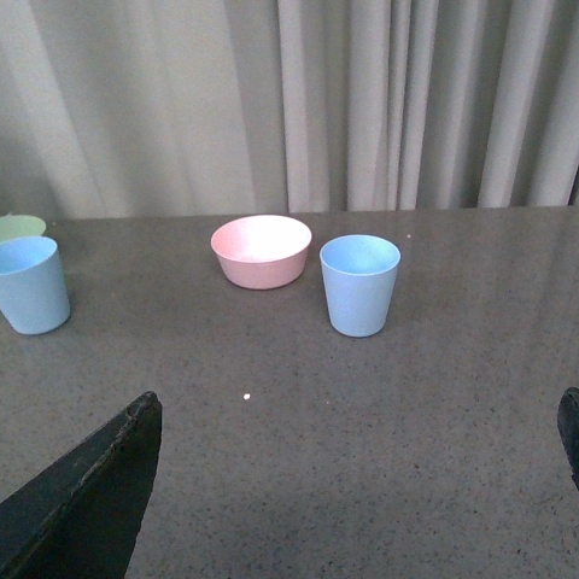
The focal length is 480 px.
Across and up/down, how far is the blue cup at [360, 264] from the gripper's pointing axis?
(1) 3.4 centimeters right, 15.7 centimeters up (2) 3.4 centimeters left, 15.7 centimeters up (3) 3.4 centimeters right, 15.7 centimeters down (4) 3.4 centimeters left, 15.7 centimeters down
(3) 3.4 centimeters right, 15.7 centimeters down

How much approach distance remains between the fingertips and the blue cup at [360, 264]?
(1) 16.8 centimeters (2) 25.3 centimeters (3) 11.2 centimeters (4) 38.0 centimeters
(4) 38.0 centimeters

